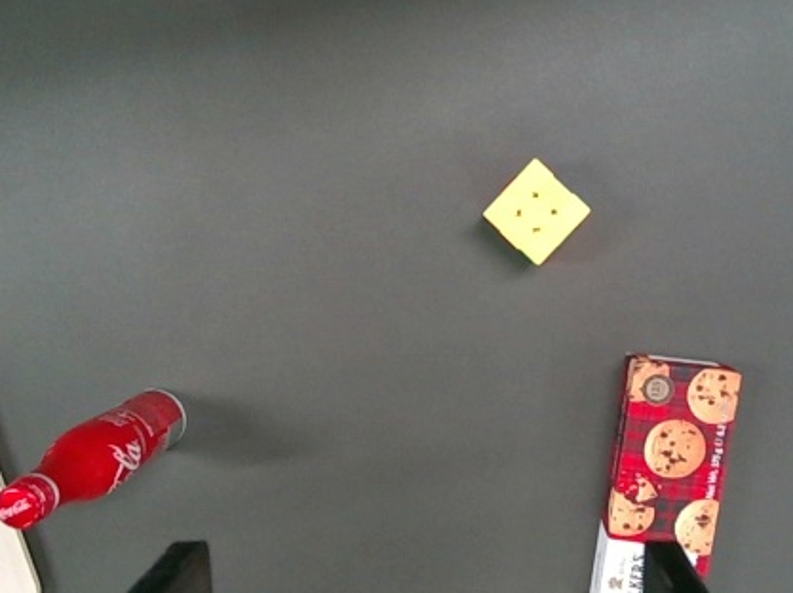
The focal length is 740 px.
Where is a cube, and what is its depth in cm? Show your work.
Position in the image: (539, 211)
Endpoints: (509, 184), (564, 239)
Size in the image = √((564 - 509)² + (239 - 184)²) = 78 px
True size ≈ 5.7 cm
Distance from the camera = focal length · true size / size in the image = 740 · 5.7 / 78 = 54.1 cm
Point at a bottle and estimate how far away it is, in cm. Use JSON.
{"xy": [96, 455], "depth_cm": 49.4}
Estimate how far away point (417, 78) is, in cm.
58.2
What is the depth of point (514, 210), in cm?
53.7
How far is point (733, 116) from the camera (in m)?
0.583
